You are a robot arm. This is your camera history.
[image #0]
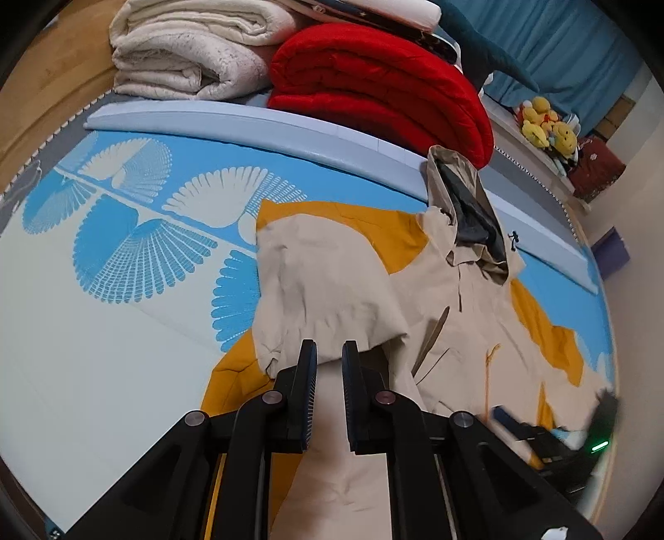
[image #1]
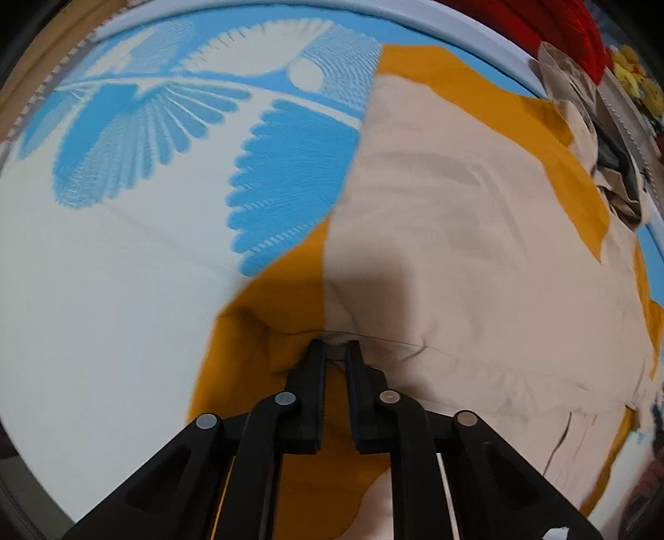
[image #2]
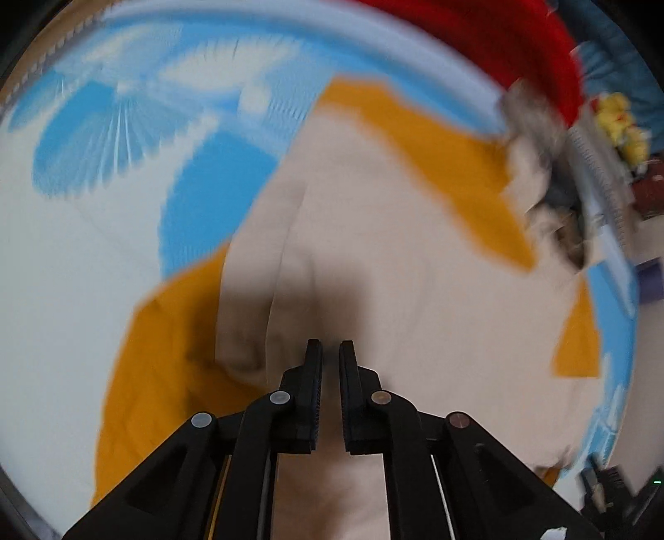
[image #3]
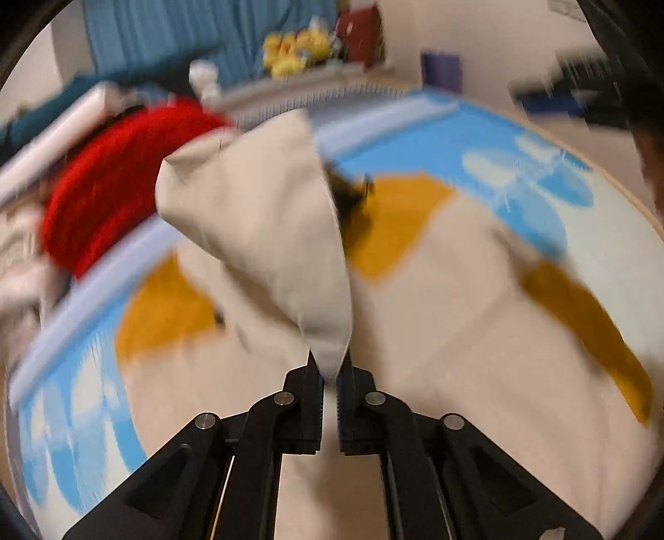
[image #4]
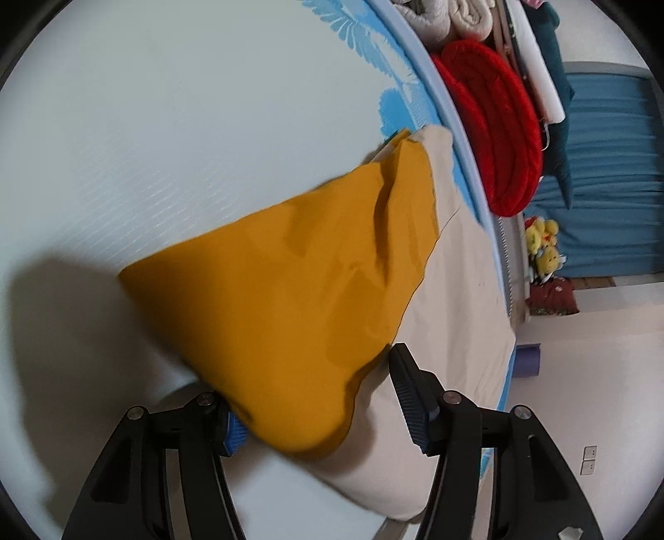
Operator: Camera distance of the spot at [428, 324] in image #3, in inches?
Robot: 9.9
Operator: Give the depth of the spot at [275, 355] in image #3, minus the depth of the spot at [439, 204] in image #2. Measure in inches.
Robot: 2.9
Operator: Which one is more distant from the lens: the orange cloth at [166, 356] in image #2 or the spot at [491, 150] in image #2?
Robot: spot at [491, 150] in image #2
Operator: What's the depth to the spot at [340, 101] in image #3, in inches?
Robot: 34.7
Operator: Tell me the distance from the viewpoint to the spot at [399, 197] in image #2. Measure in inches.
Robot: 6.6
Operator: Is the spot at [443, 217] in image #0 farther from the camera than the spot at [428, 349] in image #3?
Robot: Yes
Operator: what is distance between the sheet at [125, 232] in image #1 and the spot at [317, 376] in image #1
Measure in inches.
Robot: 5.9
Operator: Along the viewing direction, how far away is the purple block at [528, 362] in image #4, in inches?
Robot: 44.8
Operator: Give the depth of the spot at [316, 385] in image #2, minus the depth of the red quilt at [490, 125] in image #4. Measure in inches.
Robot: -16.7
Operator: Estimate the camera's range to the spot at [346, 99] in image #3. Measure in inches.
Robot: 35.3
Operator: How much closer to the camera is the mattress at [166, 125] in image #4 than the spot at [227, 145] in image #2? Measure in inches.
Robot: 3.3
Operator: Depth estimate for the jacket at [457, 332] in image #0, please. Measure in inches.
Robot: 13.2
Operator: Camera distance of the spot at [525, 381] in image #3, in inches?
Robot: 7.4
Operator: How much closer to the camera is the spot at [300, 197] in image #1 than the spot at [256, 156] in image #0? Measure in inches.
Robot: 10.7
